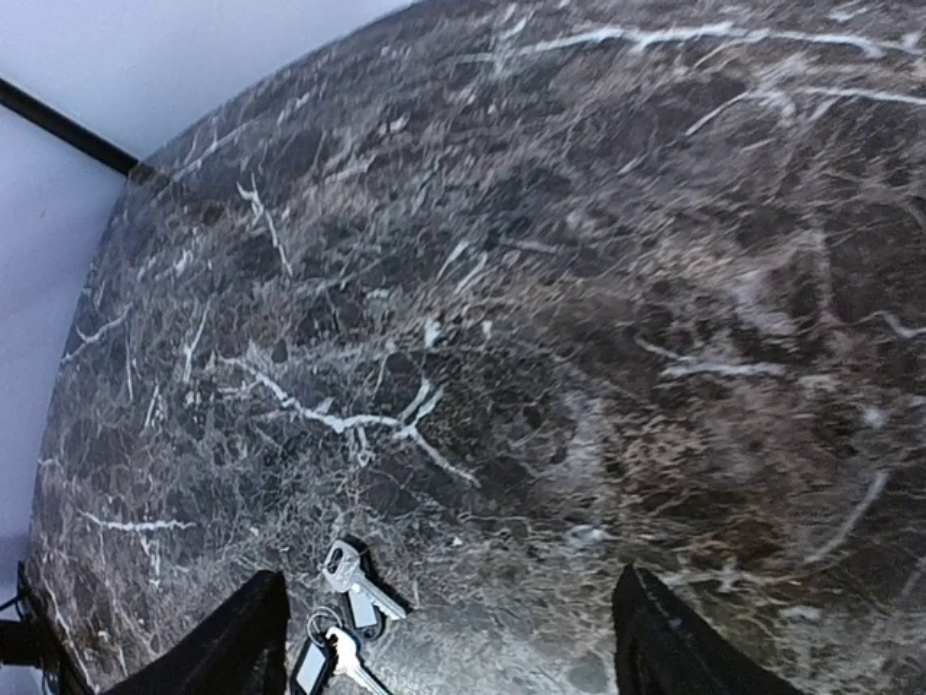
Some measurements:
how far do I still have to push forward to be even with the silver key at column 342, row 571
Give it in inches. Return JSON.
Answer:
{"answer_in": 3.5}
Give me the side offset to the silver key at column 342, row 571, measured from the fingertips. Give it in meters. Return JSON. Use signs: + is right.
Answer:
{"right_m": -0.052}
